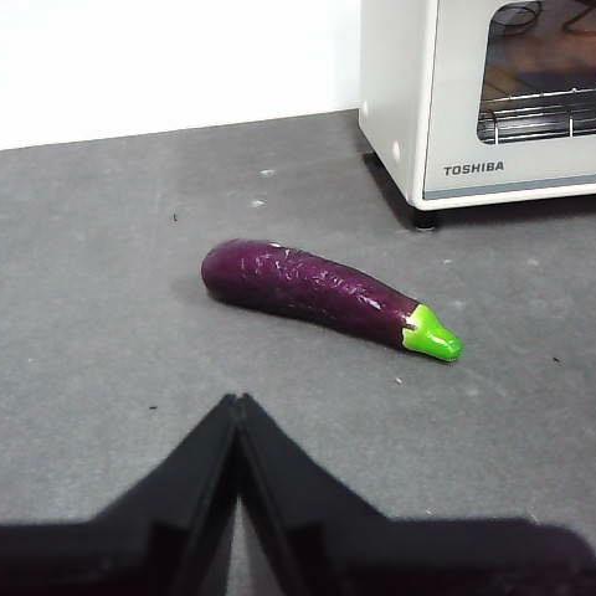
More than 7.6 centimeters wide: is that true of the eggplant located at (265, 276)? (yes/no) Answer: No.
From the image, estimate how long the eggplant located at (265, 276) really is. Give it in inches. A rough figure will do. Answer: 6 inches or so.
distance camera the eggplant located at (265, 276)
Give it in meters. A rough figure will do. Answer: About 0.35 meters.
